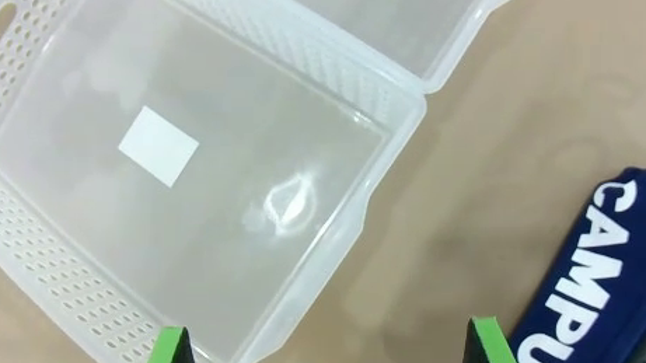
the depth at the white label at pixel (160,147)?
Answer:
33.0 cm
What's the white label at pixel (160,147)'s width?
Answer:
3.4 cm
